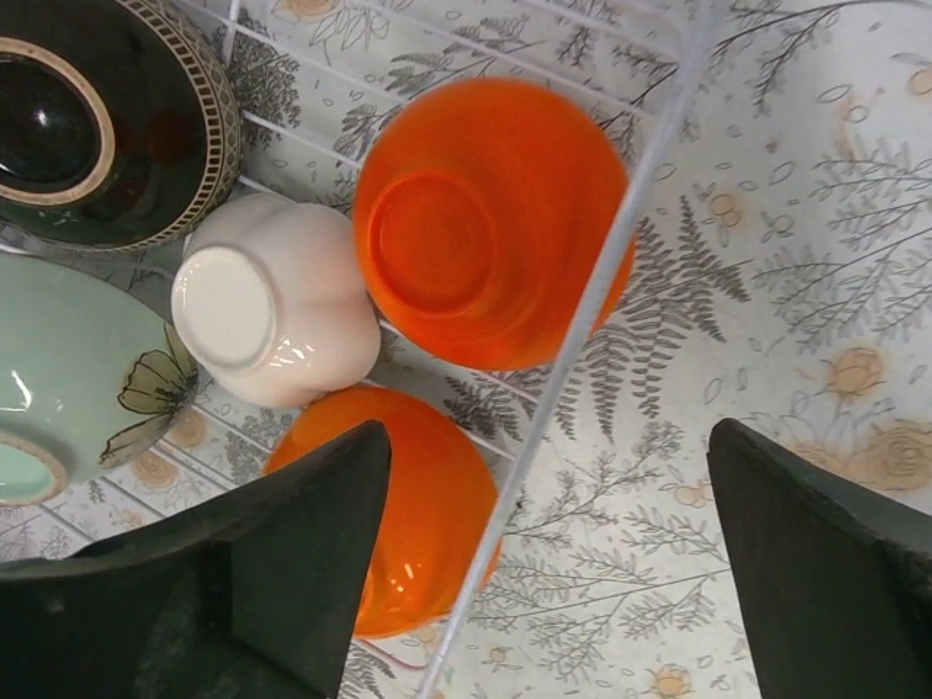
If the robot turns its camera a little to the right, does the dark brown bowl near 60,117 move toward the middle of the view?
no
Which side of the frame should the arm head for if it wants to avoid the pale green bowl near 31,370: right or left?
right
